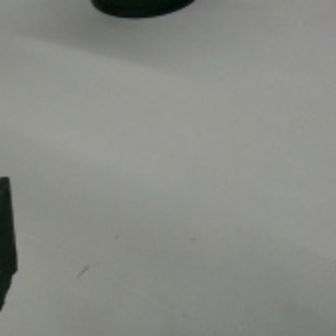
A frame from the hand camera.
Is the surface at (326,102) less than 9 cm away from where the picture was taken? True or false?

false

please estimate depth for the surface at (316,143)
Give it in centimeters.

Estimated at 20.2 cm.

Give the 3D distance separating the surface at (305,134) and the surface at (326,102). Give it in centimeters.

2.7 cm

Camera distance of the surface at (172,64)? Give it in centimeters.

That's 25.4 cm.

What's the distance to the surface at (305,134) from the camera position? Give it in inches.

Close to 8.2 in.

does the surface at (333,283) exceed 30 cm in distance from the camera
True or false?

false

